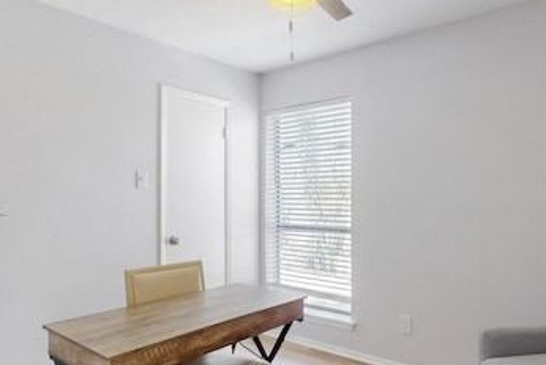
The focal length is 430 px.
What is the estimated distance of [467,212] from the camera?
2.80 metres

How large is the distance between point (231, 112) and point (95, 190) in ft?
4.68

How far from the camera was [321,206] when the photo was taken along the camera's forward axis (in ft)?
12.0

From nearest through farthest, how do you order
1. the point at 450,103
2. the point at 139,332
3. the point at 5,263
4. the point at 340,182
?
the point at 139,332, the point at 5,263, the point at 450,103, the point at 340,182

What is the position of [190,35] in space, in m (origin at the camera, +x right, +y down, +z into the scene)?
(-0.60, -1.05, 3.13)

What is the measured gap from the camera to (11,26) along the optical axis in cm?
250

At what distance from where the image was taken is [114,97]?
2962 mm

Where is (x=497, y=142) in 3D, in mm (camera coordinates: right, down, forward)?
(1416, -244, 2705)

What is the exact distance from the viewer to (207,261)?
3.55m

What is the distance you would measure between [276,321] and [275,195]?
205cm

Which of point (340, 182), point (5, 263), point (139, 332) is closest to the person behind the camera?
point (139, 332)

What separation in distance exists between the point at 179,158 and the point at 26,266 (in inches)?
51.8

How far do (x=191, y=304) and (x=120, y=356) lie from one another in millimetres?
692

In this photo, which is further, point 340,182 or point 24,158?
point 340,182

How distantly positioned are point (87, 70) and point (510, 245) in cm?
291

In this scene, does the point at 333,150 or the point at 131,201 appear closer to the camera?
the point at 131,201

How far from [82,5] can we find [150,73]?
2.14ft

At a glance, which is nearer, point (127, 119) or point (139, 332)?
point (139, 332)

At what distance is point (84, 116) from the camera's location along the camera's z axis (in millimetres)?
2798

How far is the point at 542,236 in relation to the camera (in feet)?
8.26

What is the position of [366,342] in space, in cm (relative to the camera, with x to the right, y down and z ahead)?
(72, 123, 325)

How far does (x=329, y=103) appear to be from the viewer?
3600 mm

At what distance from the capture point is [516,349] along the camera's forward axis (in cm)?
212
